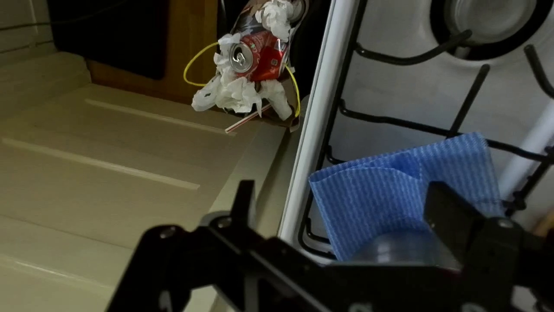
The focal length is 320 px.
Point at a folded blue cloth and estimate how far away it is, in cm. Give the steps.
Location: (368, 199)
Endpoints: (322, 218), (493, 168)
Apparent span = √((493 - 322)² + (218 - 168)²) = 178 px
Actual span ≈ 17.7 cm
Distance from the camera = focal length × actual span / apparent span = 320 × 17.7 / 178 = 31.8 cm
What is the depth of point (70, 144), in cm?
107.5
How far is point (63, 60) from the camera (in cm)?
136.4
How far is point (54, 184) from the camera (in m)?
0.91
